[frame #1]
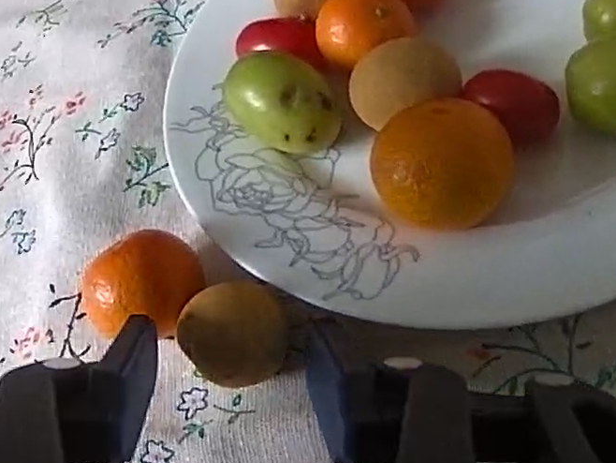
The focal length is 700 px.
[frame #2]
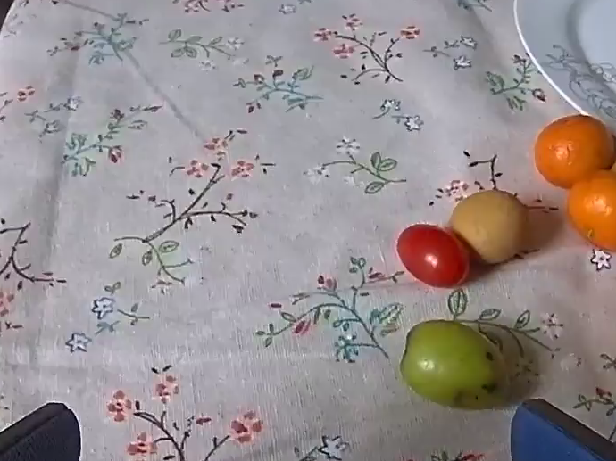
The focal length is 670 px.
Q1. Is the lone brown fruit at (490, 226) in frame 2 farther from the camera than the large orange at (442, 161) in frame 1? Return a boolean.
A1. true

